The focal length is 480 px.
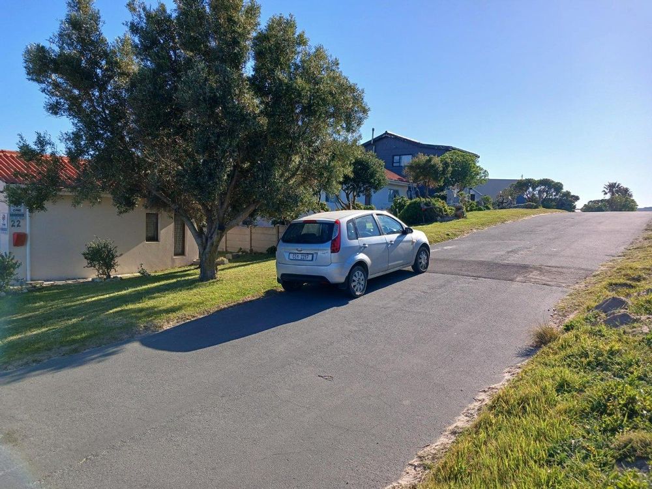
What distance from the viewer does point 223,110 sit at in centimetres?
923

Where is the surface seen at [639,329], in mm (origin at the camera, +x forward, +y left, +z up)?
(5453, -3580, -972)

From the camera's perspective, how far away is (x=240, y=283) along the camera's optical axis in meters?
10.7

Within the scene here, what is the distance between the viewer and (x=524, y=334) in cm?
656

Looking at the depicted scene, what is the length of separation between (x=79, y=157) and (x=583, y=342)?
10155 millimetres

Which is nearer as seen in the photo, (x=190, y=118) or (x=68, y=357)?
(x=68, y=357)

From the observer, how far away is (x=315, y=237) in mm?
9062

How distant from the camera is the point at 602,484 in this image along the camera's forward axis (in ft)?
9.61

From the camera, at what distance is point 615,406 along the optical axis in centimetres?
377

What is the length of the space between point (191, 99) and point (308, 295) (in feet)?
14.3

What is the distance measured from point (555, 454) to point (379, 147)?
149ft

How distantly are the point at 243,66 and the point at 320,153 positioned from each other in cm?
251

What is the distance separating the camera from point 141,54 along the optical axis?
399 inches

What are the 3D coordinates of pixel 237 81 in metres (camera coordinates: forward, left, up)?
(9.36, 1.73, 3.19)

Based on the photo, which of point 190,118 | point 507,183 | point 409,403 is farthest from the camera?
point 507,183

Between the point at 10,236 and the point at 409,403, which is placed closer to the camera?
the point at 409,403

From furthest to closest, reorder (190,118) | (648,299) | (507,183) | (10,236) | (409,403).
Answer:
(507,183) > (10,236) > (190,118) > (648,299) > (409,403)

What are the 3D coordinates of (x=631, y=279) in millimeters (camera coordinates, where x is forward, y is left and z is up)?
(8438, -5402, -617)

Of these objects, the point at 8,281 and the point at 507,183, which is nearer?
the point at 8,281

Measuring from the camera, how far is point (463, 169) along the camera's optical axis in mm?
35312

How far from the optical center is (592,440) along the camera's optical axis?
3.42 metres

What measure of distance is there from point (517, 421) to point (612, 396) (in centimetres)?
84

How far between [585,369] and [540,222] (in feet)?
66.8
